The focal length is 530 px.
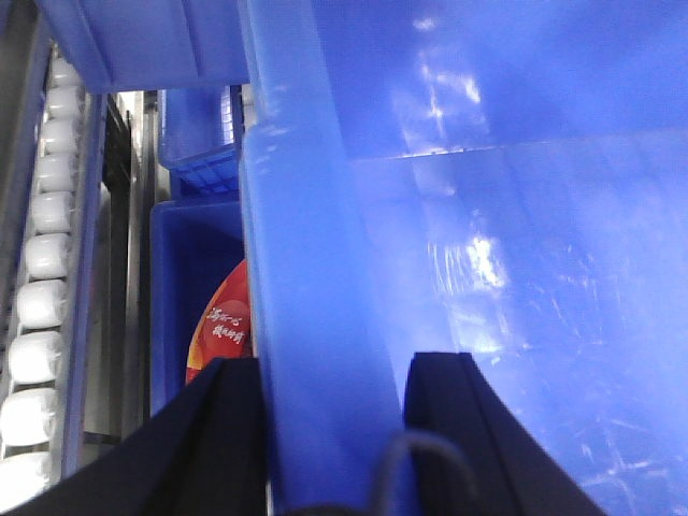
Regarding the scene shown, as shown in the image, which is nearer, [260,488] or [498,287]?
[260,488]

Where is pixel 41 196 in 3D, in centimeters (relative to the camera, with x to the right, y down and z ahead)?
(-22.9, -3.0, 42.8)

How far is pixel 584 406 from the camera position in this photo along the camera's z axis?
271 mm

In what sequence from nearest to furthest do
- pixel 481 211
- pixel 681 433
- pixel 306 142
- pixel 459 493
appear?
pixel 459 493, pixel 306 142, pixel 681 433, pixel 481 211

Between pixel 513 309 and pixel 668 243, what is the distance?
10.4cm

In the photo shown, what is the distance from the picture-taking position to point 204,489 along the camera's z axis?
0.074 metres

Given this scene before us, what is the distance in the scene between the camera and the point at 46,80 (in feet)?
1.691

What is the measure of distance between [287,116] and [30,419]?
30.1 cm

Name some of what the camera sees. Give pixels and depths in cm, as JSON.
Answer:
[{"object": "red-orange packet", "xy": [224, 324], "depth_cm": 79.5}, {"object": "blue bin", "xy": [516, 270], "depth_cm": 29.5}]

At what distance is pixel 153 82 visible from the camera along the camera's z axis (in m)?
0.468

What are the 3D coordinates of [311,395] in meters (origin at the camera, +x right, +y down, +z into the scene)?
(-0.003, 0.030, 0.100)

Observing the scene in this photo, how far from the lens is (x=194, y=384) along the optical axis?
0.319 ft

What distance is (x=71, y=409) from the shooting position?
1.154ft

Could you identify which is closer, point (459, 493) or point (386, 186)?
point (459, 493)

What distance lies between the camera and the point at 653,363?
0.918 feet

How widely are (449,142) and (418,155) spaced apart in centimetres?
2.0

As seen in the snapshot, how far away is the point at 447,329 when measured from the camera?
0.913ft

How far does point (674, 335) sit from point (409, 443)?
25.9 centimetres
